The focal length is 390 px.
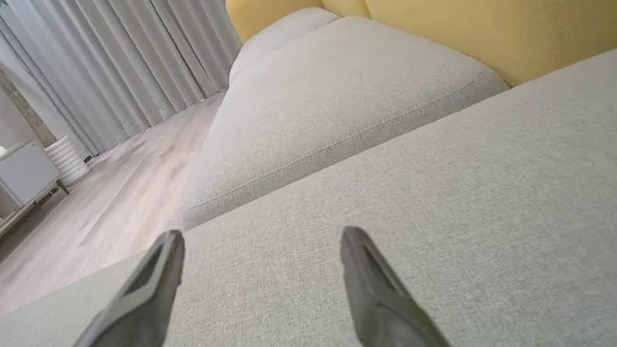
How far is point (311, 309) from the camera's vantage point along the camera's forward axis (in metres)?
0.254

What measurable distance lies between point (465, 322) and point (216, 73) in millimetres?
3668

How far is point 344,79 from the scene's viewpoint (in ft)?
2.471

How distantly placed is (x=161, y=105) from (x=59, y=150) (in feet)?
3.422

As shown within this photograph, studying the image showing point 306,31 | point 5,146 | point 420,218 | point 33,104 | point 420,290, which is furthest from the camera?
point 33,104

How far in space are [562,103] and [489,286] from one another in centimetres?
22.5

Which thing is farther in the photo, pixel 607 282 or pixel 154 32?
pixel 154 32

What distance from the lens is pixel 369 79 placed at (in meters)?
0.713

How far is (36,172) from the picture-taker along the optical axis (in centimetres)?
256.1

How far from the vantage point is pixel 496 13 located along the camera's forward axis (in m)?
0.613

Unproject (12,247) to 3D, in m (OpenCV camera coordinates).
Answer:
(-1.918, 0.471, 2.252)

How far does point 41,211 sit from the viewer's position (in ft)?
9.054

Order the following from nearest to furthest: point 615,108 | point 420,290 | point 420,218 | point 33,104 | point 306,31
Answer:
point 420,290, point 420,218, point 615,108, point 306,31, point 33,104

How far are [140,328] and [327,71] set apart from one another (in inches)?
32.63

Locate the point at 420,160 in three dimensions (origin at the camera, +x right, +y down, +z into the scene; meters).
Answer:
(0.101, -0.011, 0.374)

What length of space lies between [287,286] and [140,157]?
275.7 cm

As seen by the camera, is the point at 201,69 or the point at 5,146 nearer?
the point at 5,146

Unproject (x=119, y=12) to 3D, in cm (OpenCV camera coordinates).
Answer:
(-165.2, -142.0, 333.8)

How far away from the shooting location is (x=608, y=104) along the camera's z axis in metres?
0.343

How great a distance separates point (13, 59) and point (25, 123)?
69.1cm

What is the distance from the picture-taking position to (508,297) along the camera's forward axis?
21.7cm

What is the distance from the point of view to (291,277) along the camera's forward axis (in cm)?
29.1
